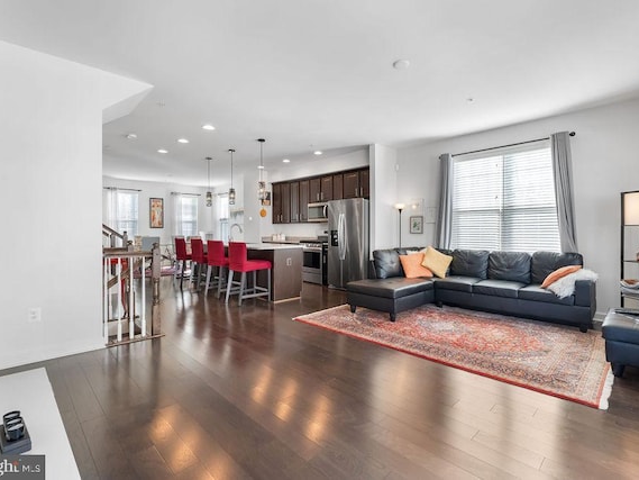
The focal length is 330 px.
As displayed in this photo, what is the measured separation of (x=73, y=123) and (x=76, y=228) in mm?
990

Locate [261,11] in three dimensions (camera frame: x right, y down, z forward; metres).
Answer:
(-0.42, -1.64, 2.41)

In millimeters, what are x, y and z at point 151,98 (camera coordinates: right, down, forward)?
(-2000, -1682, 4026)

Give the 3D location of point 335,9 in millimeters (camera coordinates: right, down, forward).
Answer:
(112, -1633, 2373)

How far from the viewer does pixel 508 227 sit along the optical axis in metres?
5.16

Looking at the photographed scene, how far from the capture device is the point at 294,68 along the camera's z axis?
3260mm

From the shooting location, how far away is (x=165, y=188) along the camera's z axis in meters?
10.8

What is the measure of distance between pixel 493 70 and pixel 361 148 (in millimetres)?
3418

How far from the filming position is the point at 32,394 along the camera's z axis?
2290 mm

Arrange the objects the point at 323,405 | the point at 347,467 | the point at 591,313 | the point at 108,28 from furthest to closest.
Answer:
1. the point at 591,313
2. the point at 108,28
3. the point at 323,405
4. the point at 347,467

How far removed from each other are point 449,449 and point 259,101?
12.9ft

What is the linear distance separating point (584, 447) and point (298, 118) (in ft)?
14.6

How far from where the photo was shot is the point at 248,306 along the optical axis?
5.15 m

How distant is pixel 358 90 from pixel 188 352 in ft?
10.8

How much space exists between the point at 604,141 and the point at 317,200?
5006 millimetres

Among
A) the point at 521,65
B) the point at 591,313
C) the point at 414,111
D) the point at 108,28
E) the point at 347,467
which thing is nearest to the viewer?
the point at 347,467

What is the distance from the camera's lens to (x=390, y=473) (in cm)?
159

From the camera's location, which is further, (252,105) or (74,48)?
(252,105)

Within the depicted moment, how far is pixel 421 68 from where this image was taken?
128 inches

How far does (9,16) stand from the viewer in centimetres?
251

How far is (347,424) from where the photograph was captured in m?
2.01

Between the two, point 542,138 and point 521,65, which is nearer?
point 521,65

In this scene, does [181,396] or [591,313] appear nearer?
[181,396]
